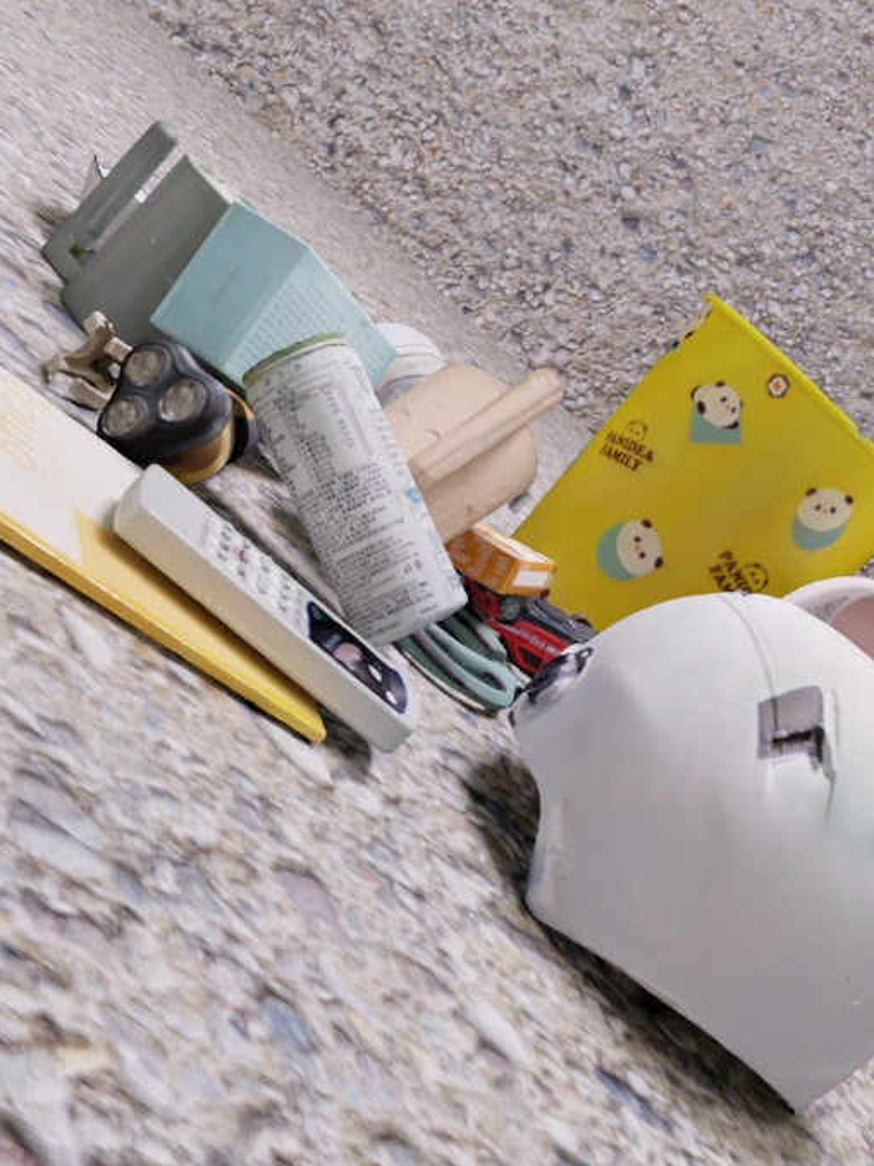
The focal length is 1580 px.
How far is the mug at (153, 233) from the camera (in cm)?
86.6
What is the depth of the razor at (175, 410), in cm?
76.8
